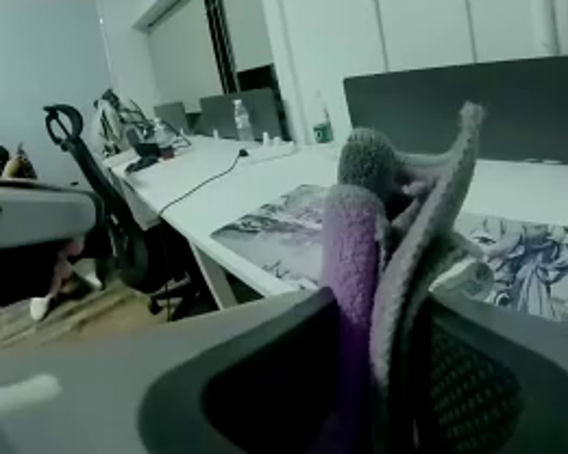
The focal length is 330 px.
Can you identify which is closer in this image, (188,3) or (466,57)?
(466,57)

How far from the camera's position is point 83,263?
230.5 cm

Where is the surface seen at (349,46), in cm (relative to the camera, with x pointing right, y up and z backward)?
(20.3, 61.1, -99.3)

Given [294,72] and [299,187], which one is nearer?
[299,187]

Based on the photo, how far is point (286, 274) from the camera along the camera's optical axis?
0.570 m

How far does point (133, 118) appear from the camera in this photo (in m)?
2.124

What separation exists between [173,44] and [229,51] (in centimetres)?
87.0

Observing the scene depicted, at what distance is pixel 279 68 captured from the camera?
1.297 m

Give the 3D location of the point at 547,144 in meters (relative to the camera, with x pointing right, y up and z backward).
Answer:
(0.569, 0.153, -0.553)

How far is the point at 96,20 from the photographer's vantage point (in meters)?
2.597

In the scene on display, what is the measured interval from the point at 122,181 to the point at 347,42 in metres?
1.248

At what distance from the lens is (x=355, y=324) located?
0.101 m

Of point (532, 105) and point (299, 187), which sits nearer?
point (532, 105)

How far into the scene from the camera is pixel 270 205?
2.785ft

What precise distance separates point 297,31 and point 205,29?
1.128 m

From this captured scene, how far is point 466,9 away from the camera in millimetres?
629

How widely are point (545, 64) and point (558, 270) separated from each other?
0.437 m

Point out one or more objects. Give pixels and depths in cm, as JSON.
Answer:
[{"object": "cloth", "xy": [344, 324], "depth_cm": 10.3}]
